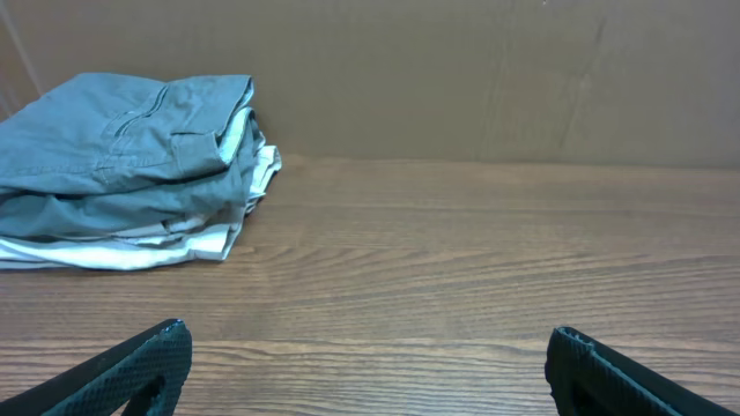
Query: Along the tool's pointing axis, how far past the tip is the grey garment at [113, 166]?
Result: ~24.9 cm
Query: The grey garment — left of the gripper or not?
Result: yes
